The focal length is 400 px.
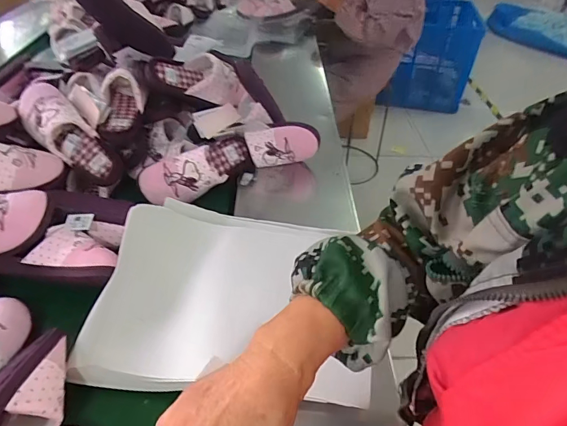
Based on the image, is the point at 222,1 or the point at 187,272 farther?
the point at 222,1

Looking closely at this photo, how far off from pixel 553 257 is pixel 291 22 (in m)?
1.414

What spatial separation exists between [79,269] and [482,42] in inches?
101.72

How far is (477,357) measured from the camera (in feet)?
0.670

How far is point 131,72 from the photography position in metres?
0.798

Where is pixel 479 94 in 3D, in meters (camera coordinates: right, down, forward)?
(1.232, -0.745, 2.503)

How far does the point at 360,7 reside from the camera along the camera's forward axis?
1286 millimetres

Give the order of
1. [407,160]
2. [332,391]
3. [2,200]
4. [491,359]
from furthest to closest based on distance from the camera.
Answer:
1. [407,160]
2. [2,200]
3. [332,391]
4. [491,359]

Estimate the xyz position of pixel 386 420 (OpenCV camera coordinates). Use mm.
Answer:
(129, 258, 498)

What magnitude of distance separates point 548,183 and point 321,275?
0.157m

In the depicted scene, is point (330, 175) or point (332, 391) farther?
point (330, 175)

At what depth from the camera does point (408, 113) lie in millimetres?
2314

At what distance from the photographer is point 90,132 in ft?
2.492

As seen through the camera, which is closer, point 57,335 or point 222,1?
point 57,335

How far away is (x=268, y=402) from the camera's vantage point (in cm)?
25.6

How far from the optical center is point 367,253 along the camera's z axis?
1.016 ft

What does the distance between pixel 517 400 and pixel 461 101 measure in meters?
2.647

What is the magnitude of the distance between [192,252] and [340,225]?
42.0 cm

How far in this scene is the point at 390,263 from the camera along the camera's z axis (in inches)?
11.74

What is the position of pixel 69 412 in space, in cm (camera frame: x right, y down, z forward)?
(-27.5, 25.6, 51.2)

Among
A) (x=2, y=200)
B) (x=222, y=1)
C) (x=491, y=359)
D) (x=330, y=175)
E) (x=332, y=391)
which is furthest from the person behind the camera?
(x=222, y=1)

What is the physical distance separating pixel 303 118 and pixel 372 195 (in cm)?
57.0

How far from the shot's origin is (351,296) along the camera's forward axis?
291mm
